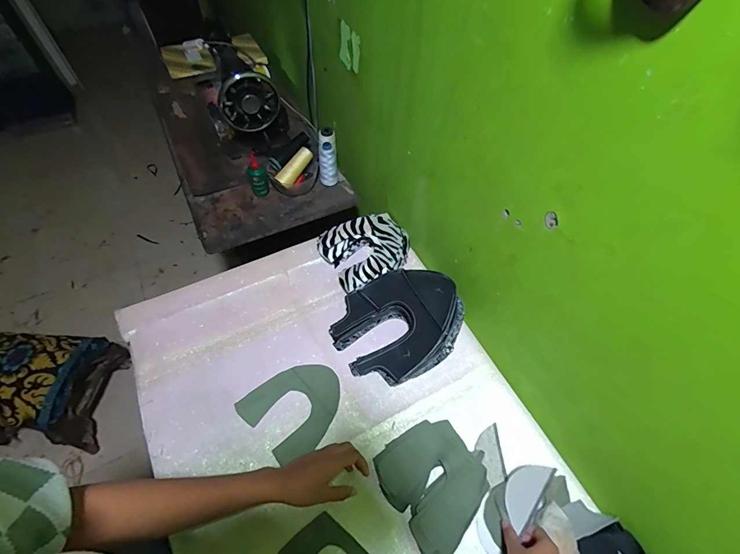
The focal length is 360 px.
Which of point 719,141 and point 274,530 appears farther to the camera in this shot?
point 274,530

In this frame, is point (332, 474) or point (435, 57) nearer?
point (332, 474)

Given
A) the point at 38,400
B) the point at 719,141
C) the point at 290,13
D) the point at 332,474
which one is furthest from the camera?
the point at 290,13

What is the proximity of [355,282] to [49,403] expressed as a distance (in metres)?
1.000

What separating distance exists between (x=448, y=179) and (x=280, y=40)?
0.982m

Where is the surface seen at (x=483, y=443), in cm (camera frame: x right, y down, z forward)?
(19.5, 28.6, 62.1)

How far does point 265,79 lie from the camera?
85.4 cm

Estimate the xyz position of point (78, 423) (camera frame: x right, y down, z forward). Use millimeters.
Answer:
(-908, 457, 1128)

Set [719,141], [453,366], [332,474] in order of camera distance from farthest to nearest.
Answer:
[453,366]
[332,474]
[719,141]

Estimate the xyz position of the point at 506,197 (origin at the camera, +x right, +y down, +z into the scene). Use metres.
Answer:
(0.193, -0.113, 0.512)

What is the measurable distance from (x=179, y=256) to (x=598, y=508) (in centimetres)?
181.5

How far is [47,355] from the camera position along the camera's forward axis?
1071 mm

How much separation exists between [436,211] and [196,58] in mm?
1157

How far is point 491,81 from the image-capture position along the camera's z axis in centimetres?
46.8

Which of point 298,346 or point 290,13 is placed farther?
point 290,13

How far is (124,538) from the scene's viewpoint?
1.156 ft

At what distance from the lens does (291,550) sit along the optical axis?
1.753 ft

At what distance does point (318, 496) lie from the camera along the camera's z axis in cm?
48.7

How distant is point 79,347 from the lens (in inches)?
43.99

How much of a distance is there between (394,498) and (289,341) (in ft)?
1.087

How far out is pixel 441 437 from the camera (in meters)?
0.598

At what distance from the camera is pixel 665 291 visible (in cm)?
37.2
